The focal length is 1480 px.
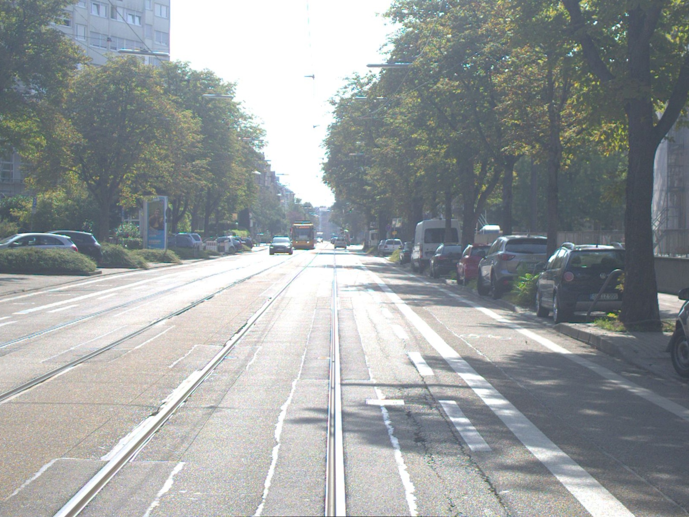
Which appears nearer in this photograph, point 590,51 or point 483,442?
point 483,442

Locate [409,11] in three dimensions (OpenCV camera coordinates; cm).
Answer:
(237, -895, 5381)

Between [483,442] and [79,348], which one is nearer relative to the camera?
[483,442]

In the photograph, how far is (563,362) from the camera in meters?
19.6

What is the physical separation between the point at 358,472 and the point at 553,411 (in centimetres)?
447

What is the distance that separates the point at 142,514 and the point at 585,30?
18.3 metres

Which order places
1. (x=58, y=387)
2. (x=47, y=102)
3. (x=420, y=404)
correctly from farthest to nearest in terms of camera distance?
(x=47, y=102) → (x=58, y=387) → (x=420, y=404)

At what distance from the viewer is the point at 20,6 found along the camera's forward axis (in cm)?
5175

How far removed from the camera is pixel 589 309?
2765 cm

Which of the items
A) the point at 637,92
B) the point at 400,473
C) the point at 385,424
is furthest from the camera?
the point at 637,92

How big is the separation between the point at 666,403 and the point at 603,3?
13.4m

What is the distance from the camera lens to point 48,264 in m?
51.3

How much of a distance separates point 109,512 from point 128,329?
15.8 m

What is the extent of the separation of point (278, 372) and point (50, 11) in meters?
35.5

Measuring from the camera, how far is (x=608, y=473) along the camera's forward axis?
10006 mm

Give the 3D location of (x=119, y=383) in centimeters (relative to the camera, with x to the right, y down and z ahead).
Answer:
(-233, 129, 1528)

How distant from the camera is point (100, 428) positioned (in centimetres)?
1164

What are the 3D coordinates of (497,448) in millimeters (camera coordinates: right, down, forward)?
(1125, 1393, 10896)

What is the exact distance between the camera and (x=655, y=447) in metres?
11.5

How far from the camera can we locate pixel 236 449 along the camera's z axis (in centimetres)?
1066

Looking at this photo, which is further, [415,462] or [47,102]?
[47,102]

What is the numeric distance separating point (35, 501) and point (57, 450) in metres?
1.88

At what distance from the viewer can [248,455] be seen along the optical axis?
34.2 feet
